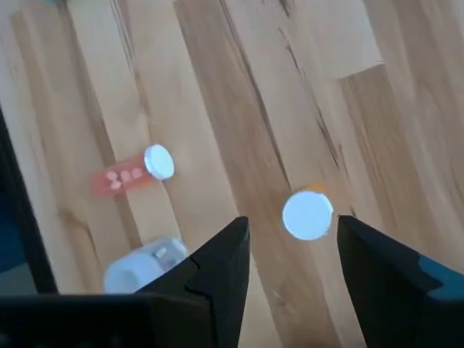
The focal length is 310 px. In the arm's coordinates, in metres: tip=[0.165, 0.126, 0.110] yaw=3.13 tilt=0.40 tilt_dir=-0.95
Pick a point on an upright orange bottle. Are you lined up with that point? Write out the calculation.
Upright orange bottle: pixel (308, 215)
Spot straight below the gripper: (315, 204)
Offset right in the picture ≈ -0.003 m
Offset up in the picture ≈ -0.005 m
Picture right, in the arm's axes = (cos(yaw), sin(yaw)) = (cos(3.13), sin(3.13)) = (-1.000, 0.012)
Picture up, in the arm's axes = (-sin(yaw), cos(yaw)) = (-0.012, -1.000)
Move = offset right * picture right + offset up * picture up = -0.003 * (-1.000, 0.012) + (-0.005) * (-0.012, -1.000) = (0.003, 0.005) m
New position = tip + move = (0.165, 0.126) + (0.003, 0.005) = (0.168, 0.131) m
Distance to move = sqrt(0.003^2 + 0.005^2) = 0.006 m
Lined up (within 0.02 m)? 0.006 < 0.02, so yes
